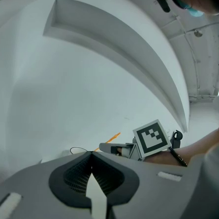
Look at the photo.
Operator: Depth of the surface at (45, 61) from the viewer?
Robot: The depth is 8.3 in.
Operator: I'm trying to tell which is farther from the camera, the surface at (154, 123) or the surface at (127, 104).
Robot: The surface at (127, 104).
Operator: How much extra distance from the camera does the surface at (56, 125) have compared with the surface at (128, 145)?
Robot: Around 2.4 in deeper.
